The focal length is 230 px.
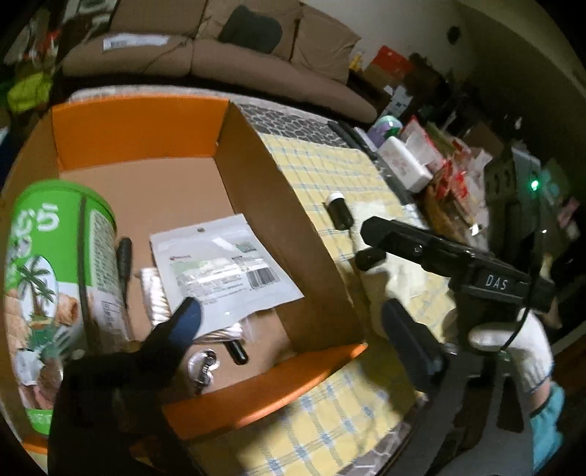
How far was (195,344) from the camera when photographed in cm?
16.0

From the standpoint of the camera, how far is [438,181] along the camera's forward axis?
1.850 feet

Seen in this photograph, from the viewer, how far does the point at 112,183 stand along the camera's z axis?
19.9 cm

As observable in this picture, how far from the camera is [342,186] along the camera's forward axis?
0.429 metres

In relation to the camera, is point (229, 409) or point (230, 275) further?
point (230, 275)

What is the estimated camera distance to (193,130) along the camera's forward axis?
0.242 meters

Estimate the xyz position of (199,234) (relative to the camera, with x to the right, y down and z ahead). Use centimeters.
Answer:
(-8.6, -0.2, 19.9)

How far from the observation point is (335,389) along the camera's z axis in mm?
190

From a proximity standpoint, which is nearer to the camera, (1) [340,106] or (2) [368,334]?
(2) [368,334]

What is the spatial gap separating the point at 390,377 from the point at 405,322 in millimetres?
216

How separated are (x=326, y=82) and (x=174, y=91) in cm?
113.2

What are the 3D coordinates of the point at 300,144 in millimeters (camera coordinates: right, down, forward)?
(21, -193, 447)

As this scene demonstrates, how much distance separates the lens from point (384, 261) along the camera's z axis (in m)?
0.305

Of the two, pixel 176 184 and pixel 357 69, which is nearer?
pixel 176 184

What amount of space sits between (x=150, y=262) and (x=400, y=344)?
205mm

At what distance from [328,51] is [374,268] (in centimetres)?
164.2

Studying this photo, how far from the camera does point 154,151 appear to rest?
23.5 cm

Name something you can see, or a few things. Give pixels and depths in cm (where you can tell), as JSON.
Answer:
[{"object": "white pouch", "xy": [220, 267], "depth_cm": 16.6}, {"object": "green snack can", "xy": [55, 286]}, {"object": "orange cardboard box", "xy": [278, 388], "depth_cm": 10.8}, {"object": "small clip", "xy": [201, 363], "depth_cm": 15.4}]
